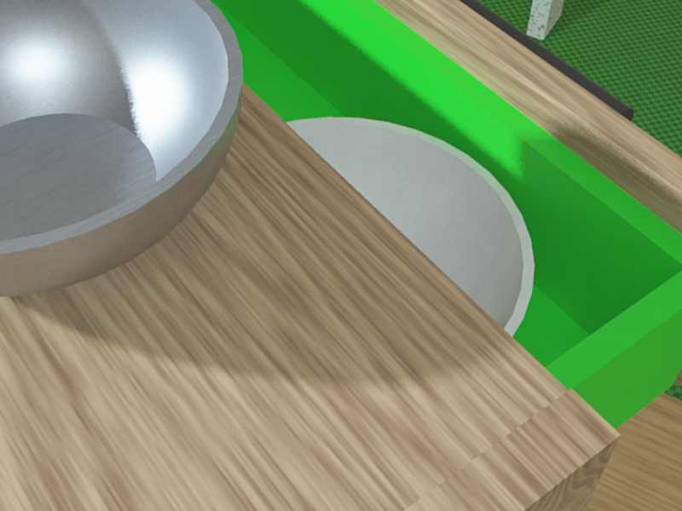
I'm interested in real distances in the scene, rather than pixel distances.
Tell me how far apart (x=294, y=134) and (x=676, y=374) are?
0.13 meters

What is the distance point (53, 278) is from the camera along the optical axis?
0.557 ft

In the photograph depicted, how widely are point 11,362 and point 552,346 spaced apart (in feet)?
0.54

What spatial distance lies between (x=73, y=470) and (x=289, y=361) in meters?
0.05

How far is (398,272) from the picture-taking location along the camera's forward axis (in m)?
0.20

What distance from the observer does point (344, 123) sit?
0.30m

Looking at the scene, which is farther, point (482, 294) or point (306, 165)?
point (482, 294)

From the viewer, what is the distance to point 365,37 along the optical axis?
31.2cm

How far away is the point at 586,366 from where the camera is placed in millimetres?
217

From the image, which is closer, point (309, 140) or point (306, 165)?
point (306, 165)

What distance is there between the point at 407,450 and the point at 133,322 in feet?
0.21

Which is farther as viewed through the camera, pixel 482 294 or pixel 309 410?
pixel 482 294

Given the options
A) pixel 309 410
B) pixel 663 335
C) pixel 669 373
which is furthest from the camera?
pixel 669 373

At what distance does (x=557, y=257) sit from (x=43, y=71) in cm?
15.6

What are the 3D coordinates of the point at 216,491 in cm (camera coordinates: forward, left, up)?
(16.8, 2.3, -4.3)

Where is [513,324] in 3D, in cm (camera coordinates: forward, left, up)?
(24.7, -4.6, -1.9)

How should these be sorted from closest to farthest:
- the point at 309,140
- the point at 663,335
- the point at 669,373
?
the point at 663,335 < the point at 669,373 < the point at 309,140

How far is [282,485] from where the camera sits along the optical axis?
16.9 cm

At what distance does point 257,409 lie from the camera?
179mm

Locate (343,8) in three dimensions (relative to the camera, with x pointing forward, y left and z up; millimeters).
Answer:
(315, -1, 84)

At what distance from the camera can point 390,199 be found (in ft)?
0.99

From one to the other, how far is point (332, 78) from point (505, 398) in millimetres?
192

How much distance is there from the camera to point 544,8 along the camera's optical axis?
194.6cm
